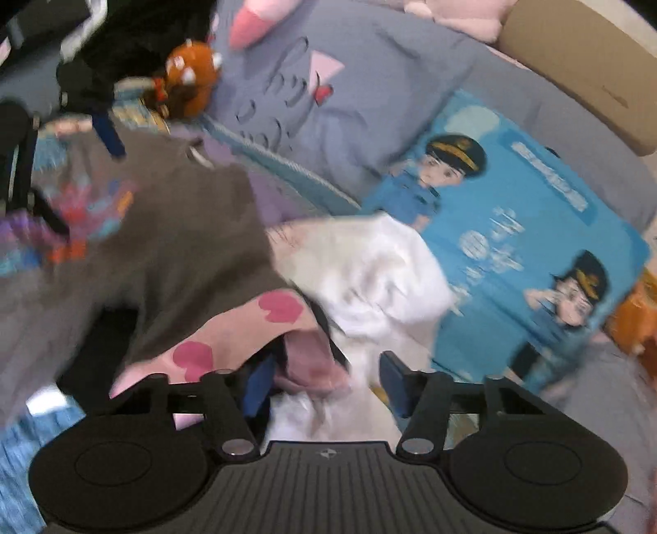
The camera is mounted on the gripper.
> Please tell me the depth of point x=295, y=118 as seen from the camera. No need to be exact.
23 inches from the camera.
> How far apart are point x=313, y=422 and point x=256, y=455 in real space, point to point? No need to be exact.
It's about 6 inches.
> Give the depth of point x=256, y=455 relative to the camera. No need to be exact.
Around 2 inches.
> What's the z-distance of point x=571, y=343 from the camera? No need to be exact.
The camera is 12 inches from point x=571, y=343.
> Tell me whether point x=239, y=428 is closer to the camera than point x=440, y=241.
yes
> From where the camera is, is point x=337, y=37 the more distant one compared to point x=313, y=422?
yes
